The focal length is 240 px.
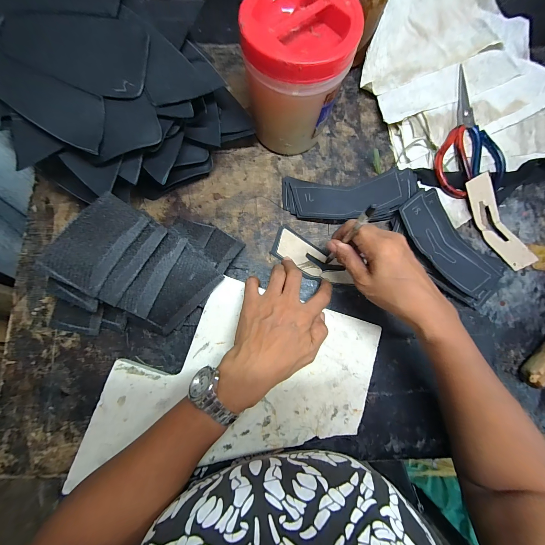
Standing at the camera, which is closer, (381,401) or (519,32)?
(381,401)

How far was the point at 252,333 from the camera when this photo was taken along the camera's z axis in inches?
9.90

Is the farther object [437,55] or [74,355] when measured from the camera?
[437,55]

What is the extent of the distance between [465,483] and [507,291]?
0.247 meters

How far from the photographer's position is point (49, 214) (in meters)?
0.342

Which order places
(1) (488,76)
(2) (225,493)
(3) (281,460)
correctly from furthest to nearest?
(1) (488,76), (3) (281,460), (2) (225,493)

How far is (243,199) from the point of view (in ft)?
1.158

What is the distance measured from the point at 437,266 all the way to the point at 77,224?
1.429ft

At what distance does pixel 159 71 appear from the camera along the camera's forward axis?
271 mm

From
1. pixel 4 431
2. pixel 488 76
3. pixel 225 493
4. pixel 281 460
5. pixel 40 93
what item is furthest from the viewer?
pixel 488 76

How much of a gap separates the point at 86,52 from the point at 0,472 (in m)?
0.483

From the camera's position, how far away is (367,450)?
30.0 centimetres

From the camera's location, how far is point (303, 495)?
0.192 metres

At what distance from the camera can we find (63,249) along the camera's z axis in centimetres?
25.5

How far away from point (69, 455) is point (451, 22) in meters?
0.791

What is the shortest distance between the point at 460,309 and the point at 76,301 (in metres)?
0.489

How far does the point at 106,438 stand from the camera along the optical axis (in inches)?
10.77

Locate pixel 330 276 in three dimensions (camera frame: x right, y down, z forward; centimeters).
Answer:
(8.0, 0.5, 33.5)

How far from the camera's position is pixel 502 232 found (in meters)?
0.349

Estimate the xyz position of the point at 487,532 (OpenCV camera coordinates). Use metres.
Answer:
(0.196, 0.238, 0.222)

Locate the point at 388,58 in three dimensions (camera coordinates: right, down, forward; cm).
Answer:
(18.1, -33.3, 38.0)

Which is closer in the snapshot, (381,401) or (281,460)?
(281,460)

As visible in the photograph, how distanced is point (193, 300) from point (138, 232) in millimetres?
99
